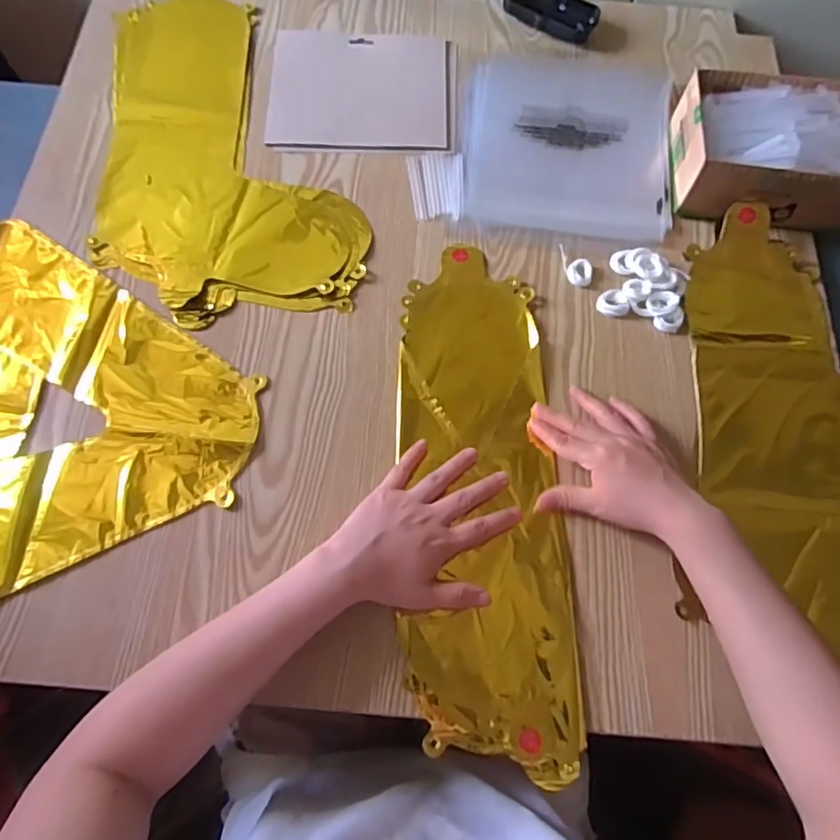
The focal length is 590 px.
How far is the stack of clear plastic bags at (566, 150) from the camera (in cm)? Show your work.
Edges: (462, 150), (668, 150)
True span: about 21.9 cm
Span in the image = 668 - 462 = 206 px
Depth = focal length * true span / span in the image = 590 * 21.9 / 206 = 62.7 cm
